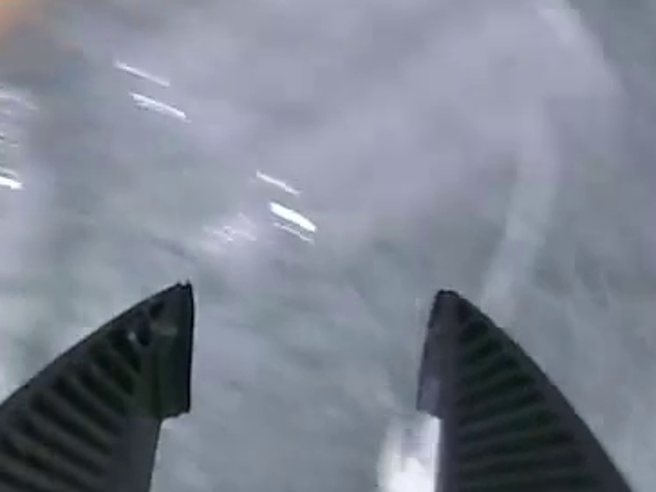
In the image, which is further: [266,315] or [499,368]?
[266,315]

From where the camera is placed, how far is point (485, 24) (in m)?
0.23

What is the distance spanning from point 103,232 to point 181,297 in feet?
0.42

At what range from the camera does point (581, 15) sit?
228mm

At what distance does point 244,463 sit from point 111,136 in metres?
0.12

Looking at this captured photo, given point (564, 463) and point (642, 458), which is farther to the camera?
point (642, 458)

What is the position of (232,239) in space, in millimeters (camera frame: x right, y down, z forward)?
(-29, -2, 247)

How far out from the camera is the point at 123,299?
25.2 cm

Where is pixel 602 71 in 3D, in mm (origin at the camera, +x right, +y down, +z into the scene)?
(77, -49, 233)

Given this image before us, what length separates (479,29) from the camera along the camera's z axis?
0.749ft

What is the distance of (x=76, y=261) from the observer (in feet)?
0.81

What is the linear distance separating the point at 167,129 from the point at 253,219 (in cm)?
3.7

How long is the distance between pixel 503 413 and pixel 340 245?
14.5cm

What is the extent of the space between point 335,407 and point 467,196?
80 mm

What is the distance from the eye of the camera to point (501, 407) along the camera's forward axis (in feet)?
0.35

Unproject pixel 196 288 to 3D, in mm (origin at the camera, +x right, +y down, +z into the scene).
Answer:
(-41, 13, 251)

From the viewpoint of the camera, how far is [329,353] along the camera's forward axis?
0.851ft

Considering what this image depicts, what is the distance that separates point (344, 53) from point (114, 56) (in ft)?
0.22

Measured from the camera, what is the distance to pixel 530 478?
0.10 metres

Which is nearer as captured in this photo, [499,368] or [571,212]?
[499,368]

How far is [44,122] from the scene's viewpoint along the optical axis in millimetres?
234
